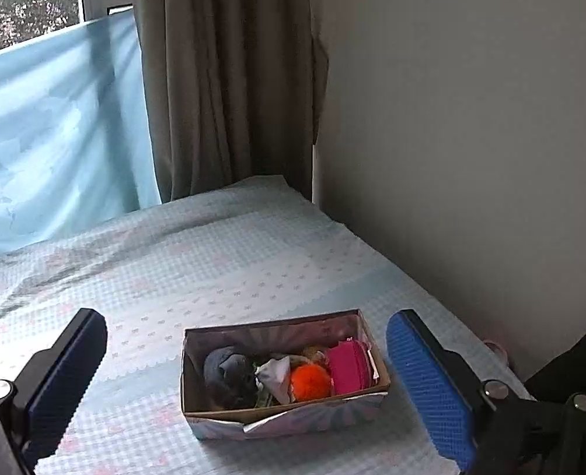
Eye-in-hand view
(1) Straight-line distance, the pale wall at (505, 49) to the surface at (168, 155)? Give it in meters. Answer in JSON.
Solution: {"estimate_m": 0.940}
(2) How far apart are the bed at (125, 282) and the orange pompom at (310, 382) in real space, point to point? Give it in meters. Answer in JSON.
Solution: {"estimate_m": 0.499}
(3) In this picture, how far from the camera is the pale wall at (505, 49)? Give it in meters. Answer in JSON.
Solution: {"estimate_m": 0.542}
(4) Any idea how far the small open cardboard box at (301, 417) is from the brown curtain at (219, 9)? Give it in meters. Answer in JSON.
Solution: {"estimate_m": 1.018}
